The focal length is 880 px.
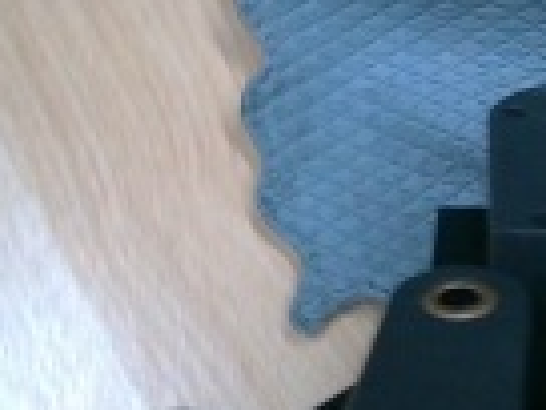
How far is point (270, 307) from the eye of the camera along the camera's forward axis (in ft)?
0.366

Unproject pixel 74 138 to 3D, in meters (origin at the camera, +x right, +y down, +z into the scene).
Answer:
(-0.025, -0.009, 0.126)

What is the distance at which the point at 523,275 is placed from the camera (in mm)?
69

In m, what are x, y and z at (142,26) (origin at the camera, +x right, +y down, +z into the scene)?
(-0.018, -0.026, 0.131)

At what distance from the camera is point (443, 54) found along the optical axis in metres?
0.104

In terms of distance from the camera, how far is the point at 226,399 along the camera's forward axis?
10.8 cm

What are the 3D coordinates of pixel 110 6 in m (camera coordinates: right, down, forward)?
(-0.022, -0.029, 0.134)

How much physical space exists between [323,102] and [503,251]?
48mm

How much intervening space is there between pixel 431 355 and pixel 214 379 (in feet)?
0.172

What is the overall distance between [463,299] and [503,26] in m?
0.047

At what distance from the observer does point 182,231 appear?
0.386 ft

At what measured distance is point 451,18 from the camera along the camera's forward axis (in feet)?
0.341

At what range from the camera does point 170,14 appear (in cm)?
13.1

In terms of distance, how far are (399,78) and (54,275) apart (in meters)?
0.049

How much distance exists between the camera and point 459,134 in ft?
0.330

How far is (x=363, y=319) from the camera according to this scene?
108 mm
